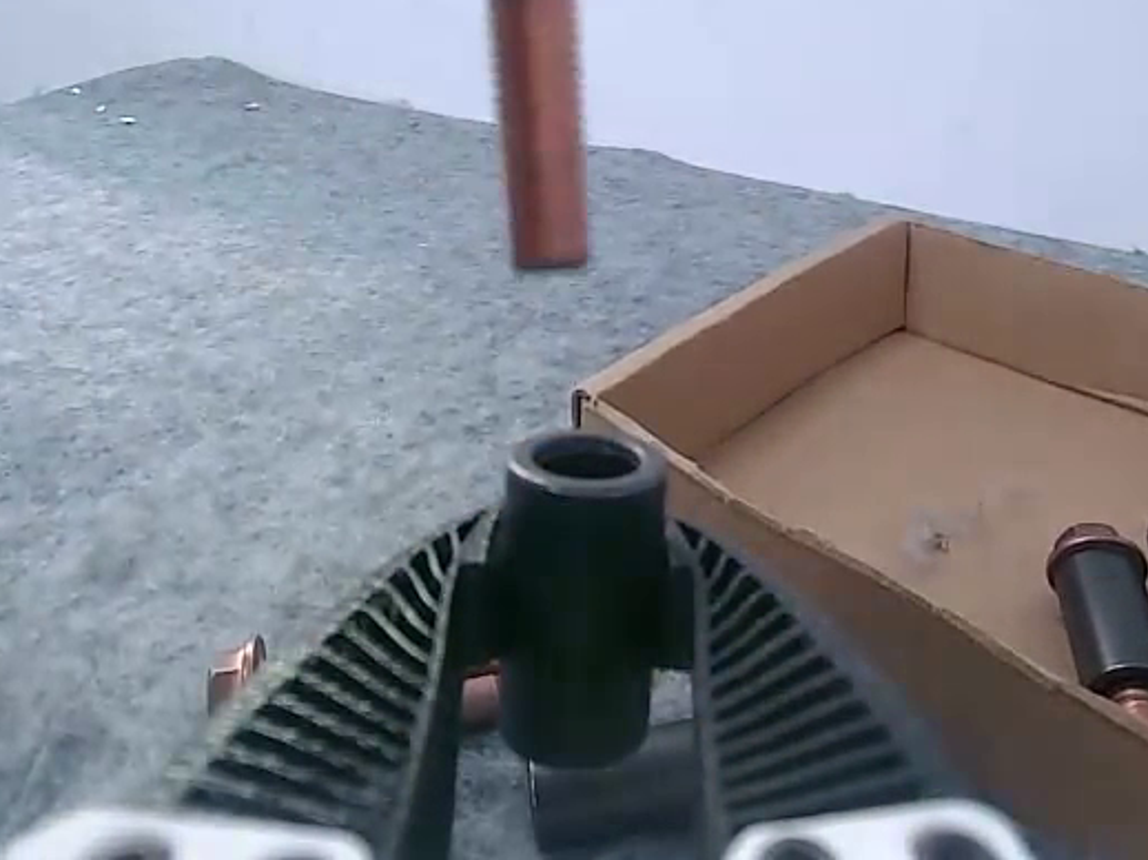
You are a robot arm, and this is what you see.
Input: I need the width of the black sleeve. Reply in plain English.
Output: Maybe 20 mm.
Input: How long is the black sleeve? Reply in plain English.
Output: Best guess, 38 mm.
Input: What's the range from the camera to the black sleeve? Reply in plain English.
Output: Depth: 109 mm.
